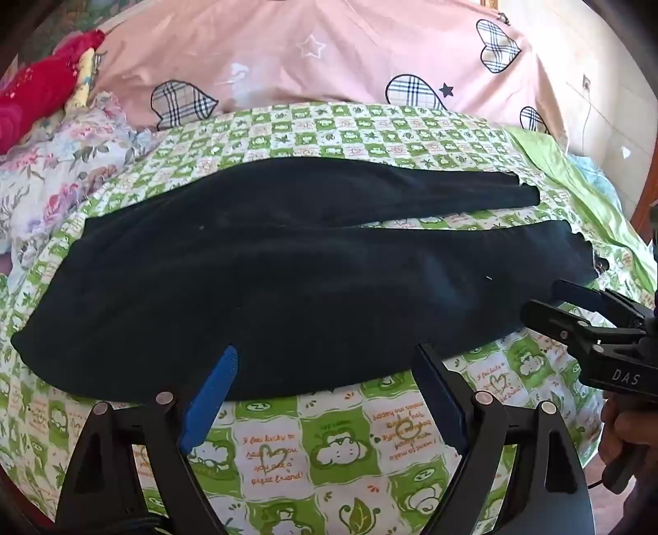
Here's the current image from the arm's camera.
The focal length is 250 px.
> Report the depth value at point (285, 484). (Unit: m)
0.107 m, roughly.
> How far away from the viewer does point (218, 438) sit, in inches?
It's 4.9 in away.
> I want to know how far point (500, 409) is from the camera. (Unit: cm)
Point (500, 409) sits about 6.0 cm away.
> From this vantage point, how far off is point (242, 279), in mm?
That's 198 mm.
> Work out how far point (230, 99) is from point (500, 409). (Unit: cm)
About 64.5 cm apart.
